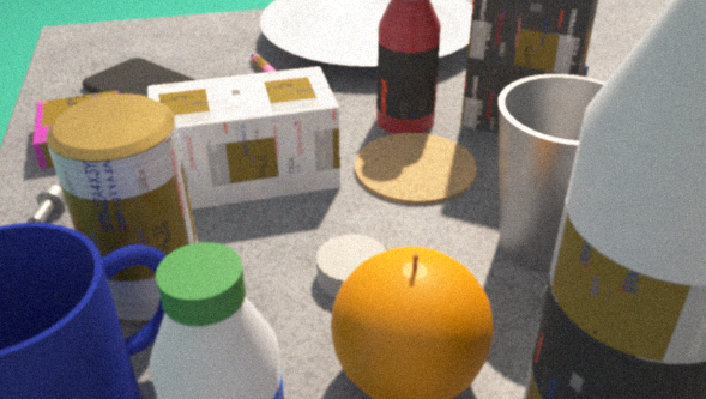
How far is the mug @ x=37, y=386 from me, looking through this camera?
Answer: 0.296 m, roughly.
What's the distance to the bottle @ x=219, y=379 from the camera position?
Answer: 0.255 m, roughly.
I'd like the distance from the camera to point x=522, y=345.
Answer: I'd say 0.410 m.
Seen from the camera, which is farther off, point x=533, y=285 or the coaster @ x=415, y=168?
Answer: The coaster @ x=415, y=168, by depth.
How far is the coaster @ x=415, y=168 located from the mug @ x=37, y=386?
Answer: My estimate is 0.328 m.
